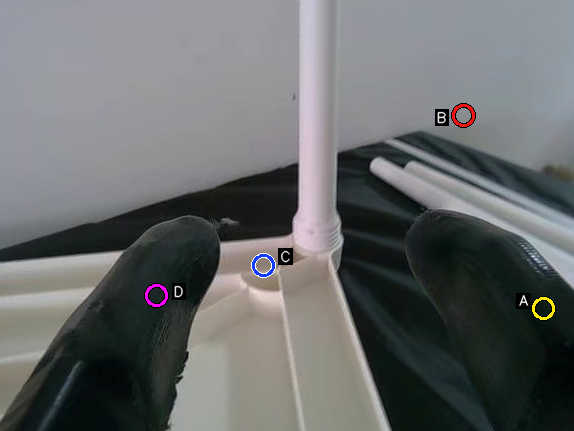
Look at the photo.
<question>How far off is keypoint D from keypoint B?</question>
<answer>Just about 87.3 centimetres.</answer>
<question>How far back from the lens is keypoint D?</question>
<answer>Estimated at 6.6 centimetres.</answer>
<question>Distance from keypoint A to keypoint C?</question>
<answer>33.4 centimetres</answer>
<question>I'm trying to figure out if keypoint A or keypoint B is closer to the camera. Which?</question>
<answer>Should be keypoint A.</answer>
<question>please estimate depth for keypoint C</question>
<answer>Close to 38.7 centimetres.</answer>
